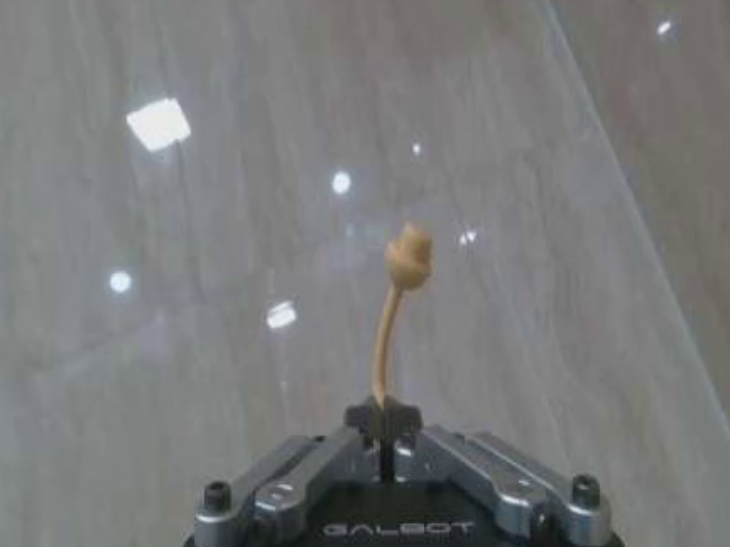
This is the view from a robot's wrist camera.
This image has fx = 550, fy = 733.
So how far is the beige wall tiles at x=154, y=46 from the surface at x=310, y=66 in cm? Return JSON.
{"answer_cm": 21.8}
Which of these two is further from the camera: the beige wall tiles at x=154, y=46, the surface at x=517, y=279? Return JSON.
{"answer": "beige wall tiles at x=154, y=46"}
Checking: how far is the surface at x=587, y=222 from the surface at x=222, y=267 in cm? Return JSON.
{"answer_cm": 41.9}
Say the depth of the surface at x=222, y=267. In cm, please. Return JSON.
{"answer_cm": 63.4}
Give me the range from the camera to the surface at x=166, y=157. In cm, please. Return JSON.
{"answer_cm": 67.7}
Give me the range from the camera to the surface at x=310, y=66. In cm, please. Return JSON.
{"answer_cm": 69.1}
